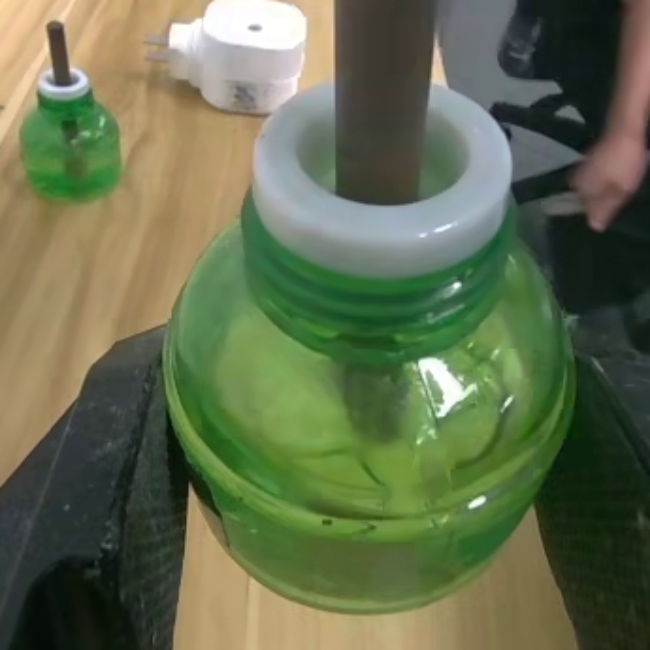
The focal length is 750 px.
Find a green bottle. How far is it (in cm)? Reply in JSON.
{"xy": [370, 358], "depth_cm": 6.5}
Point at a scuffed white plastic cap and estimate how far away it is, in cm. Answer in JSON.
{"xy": [343, 236], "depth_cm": 5.8}
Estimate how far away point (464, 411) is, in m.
0.068
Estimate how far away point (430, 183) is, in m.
0.067
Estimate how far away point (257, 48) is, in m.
0.315
